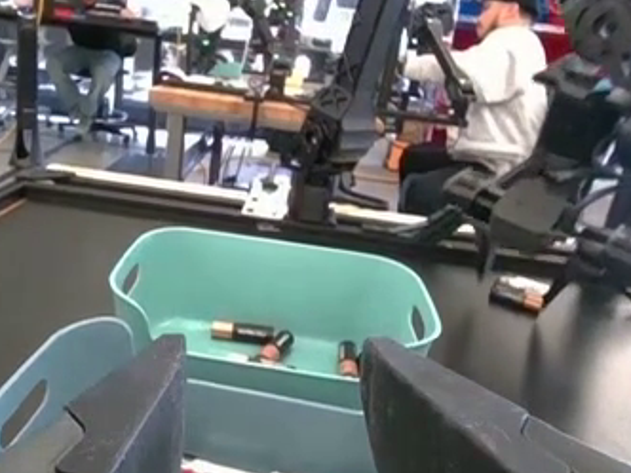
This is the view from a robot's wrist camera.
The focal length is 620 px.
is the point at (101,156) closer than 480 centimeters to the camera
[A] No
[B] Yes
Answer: B
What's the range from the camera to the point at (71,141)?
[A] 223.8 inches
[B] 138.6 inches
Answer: B
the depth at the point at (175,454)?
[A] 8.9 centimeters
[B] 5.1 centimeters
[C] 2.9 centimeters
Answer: A
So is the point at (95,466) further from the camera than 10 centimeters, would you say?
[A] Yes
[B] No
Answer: B
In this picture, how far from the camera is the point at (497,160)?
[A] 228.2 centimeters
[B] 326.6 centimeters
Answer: A
